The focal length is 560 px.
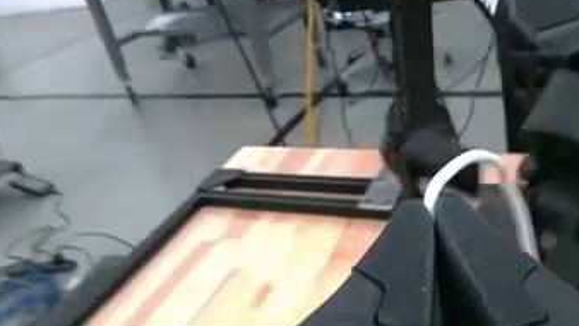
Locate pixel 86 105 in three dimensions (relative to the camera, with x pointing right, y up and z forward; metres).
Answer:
(-1.325, 0.390, 3.935)

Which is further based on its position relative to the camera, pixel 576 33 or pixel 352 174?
pixel 352 174

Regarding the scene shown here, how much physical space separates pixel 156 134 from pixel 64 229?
0.828m

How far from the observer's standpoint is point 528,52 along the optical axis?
34.3cm

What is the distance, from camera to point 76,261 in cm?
232.4

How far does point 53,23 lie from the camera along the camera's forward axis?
5.787 meters

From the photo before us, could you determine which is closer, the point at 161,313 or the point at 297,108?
the point at 161,313

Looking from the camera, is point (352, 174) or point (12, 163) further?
point (12, 163)

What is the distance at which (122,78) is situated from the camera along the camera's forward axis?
3.803 metres

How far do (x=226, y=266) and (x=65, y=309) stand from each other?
7.99 inches

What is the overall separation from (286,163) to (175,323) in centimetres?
33.9

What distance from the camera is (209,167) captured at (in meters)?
2.730

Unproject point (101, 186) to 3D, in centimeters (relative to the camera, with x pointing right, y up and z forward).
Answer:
(-88.2, -10.5, 285.8)

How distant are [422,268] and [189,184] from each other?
261.6 centimetres

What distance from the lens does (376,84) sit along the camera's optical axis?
2961 millimetres

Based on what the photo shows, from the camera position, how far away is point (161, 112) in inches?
138.79

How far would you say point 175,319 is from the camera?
2.331 ft

